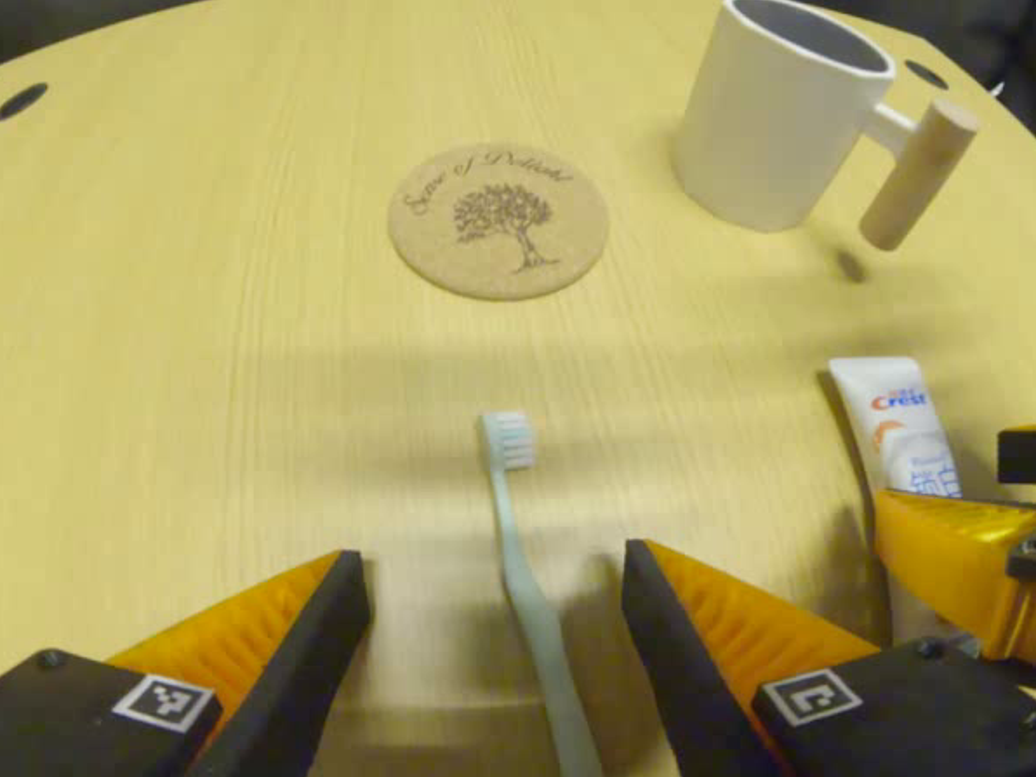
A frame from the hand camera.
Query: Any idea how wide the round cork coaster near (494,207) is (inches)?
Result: Approximately 3.1 inches
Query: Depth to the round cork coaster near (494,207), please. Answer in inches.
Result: Approximately 7.8 inches
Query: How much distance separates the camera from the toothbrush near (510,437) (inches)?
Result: Approximately 6.1 inches
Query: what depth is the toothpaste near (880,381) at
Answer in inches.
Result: Approximately 6.1 inches
